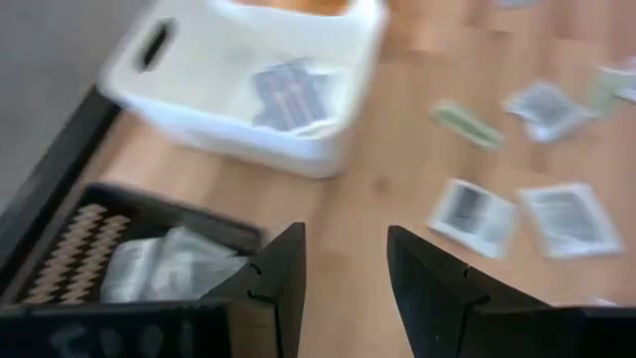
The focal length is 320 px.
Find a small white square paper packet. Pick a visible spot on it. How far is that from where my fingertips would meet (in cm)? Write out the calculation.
Where the fingertips would meet: at (350, 238), depth ≈ 11.0 cm
Small white square paper packet: at (473, 217), depth ≈ 25.1 cm
Forward = object depth − fingertip depth = 25.1 − 11.0 = 14.1 cm
Right of the fingertips ≈ 11.0 cm
Down from the fingertips ≈ 0.9 cm
Distance = √(forward² + right² + down²) = √(14.1² + 11.0² + 0.9²) = 17.9 cm
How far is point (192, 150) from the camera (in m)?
0.305
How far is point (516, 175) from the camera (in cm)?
26.3
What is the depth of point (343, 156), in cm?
26.7
